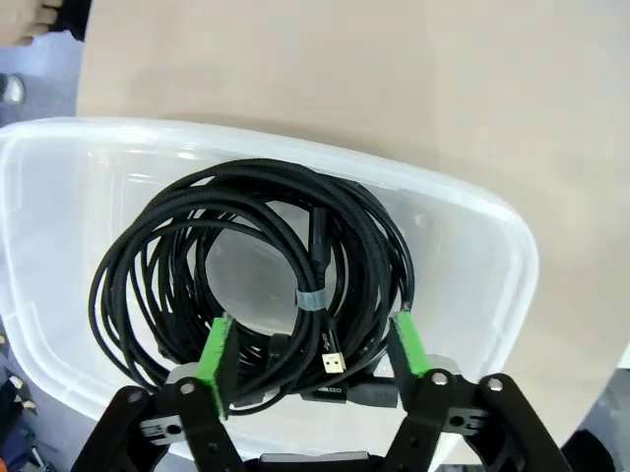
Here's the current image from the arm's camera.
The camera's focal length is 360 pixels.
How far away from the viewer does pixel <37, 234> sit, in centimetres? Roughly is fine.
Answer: Maybe 22cm.
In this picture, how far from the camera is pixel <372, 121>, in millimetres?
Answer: Pixel <372, 121> sits about 239mm away.
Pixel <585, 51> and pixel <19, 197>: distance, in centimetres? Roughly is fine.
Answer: 44cm or so.
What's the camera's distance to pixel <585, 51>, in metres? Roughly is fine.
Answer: It's roughly 0.20m from the lens.
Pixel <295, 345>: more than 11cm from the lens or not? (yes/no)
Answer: yes
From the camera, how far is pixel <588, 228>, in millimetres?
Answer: 243mm, roughly.
